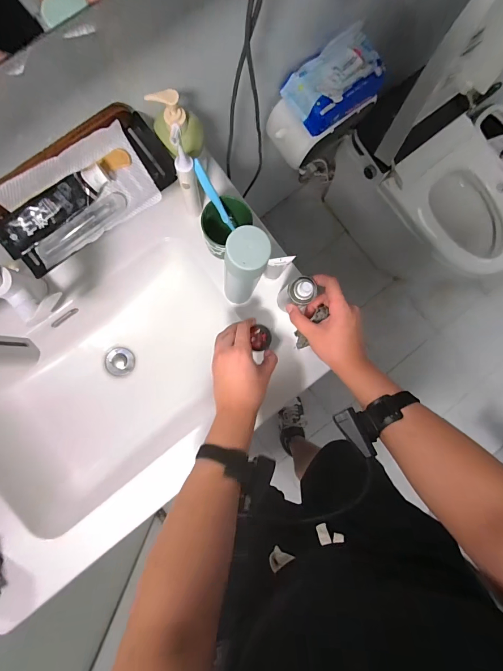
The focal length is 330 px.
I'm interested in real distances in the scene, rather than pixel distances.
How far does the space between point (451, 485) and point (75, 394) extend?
0.677m

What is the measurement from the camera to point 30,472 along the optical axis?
2.042 feet

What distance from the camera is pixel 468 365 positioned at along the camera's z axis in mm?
1499

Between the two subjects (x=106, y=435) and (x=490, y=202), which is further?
(x=490, y=202)

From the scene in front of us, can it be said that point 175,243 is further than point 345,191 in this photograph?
No

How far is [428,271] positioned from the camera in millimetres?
1319

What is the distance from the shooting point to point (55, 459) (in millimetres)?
652

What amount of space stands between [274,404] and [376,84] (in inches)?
26.38

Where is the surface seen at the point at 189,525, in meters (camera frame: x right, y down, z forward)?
(-0.067, 0.205, 0.354)

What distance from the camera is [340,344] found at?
0.479 m

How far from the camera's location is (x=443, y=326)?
5.012ft

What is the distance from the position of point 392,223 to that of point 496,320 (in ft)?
2.334

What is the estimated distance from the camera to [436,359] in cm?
155.4

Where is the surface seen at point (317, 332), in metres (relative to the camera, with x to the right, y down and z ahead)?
(0.100, -0.004, 0.496)

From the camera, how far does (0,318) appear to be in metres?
0.554

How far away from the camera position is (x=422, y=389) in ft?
5.166

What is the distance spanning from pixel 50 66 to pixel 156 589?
2.038 feet

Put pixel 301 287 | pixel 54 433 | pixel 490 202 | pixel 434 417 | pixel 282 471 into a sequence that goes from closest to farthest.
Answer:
pixel 434 417, pixel 301 287, pixel 54 433, pixel 490 202, pixel 282 471

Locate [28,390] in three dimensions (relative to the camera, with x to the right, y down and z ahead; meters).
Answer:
(-0.435, 0.108, 0.642)

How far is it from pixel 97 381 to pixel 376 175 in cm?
98.6

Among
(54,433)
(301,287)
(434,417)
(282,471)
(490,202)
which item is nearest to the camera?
(434,417)

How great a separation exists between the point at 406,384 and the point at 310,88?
1.345 meters
